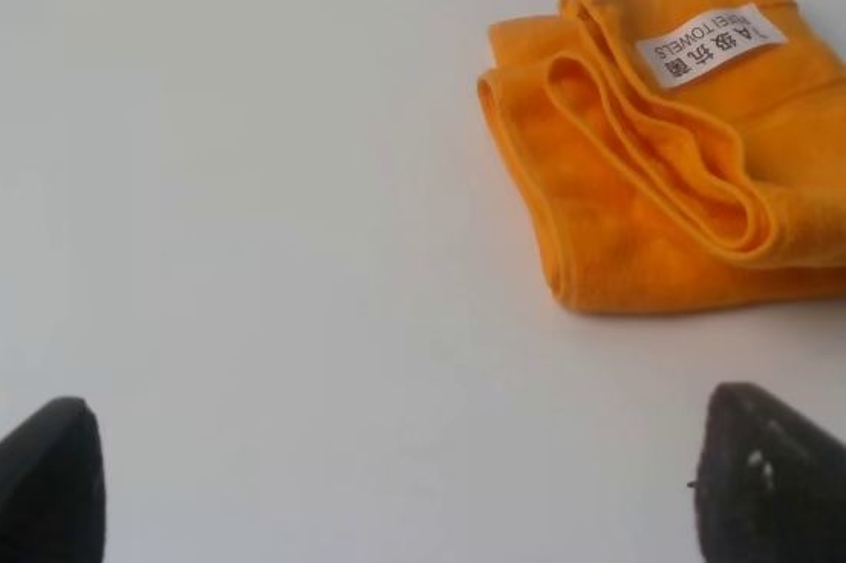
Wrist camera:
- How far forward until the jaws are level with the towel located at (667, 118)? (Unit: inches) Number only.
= 12.2
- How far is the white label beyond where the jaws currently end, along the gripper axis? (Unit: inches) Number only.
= 14.3
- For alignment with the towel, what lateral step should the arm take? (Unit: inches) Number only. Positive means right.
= +5.5
